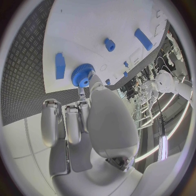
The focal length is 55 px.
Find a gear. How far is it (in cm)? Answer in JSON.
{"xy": [83, 74], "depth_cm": 11.3}
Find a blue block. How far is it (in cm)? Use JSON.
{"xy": [60, 65], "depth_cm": 5.5}
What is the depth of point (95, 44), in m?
0.08
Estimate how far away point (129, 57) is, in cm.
16.2
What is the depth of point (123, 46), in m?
0.10
